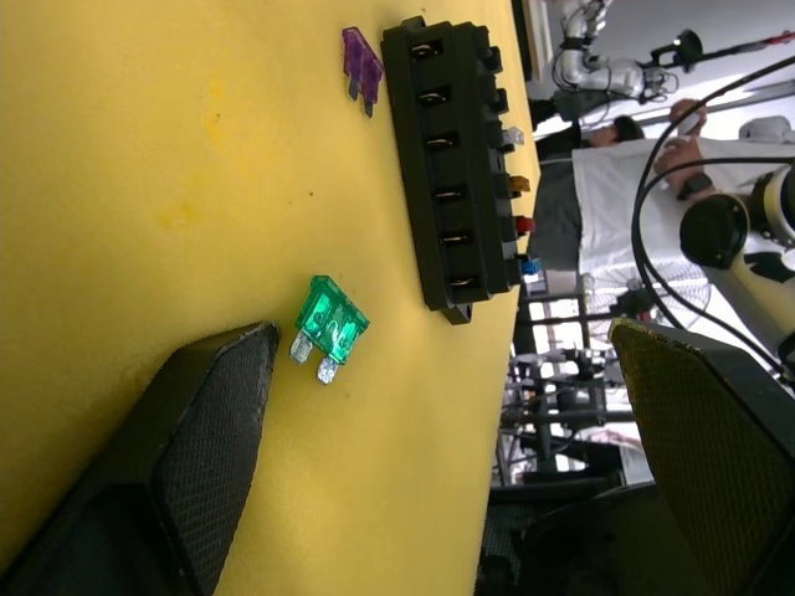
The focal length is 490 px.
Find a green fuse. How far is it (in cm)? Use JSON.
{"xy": [329, 327], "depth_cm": 10.9}
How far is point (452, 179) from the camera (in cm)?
17.6
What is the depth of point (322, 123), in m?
0.13
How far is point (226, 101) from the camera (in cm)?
9.5
